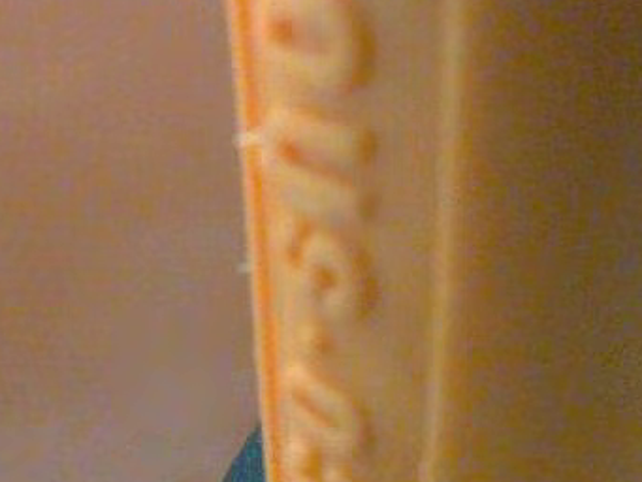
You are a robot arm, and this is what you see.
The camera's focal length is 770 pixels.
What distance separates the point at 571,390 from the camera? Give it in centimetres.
5.5
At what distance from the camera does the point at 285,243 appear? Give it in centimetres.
6.2
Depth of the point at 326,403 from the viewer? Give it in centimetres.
6.4
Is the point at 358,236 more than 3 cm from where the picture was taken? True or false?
true
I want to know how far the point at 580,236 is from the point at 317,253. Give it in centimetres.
2.0
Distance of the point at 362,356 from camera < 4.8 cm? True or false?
false
